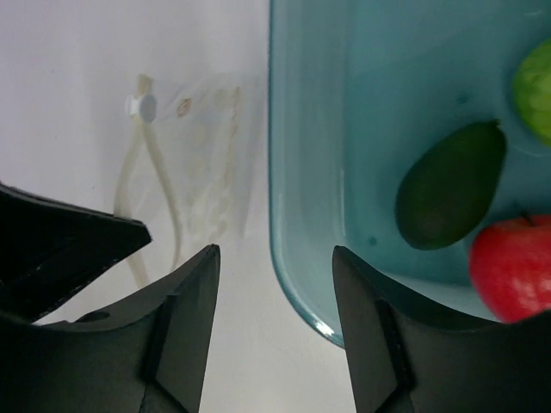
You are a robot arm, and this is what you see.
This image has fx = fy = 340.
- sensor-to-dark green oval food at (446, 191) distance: 0.219 m
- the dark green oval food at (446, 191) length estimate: 0.094 m
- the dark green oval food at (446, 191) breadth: 0.057 m
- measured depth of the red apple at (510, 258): 0.200 m
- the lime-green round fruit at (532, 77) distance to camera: 0.191 m
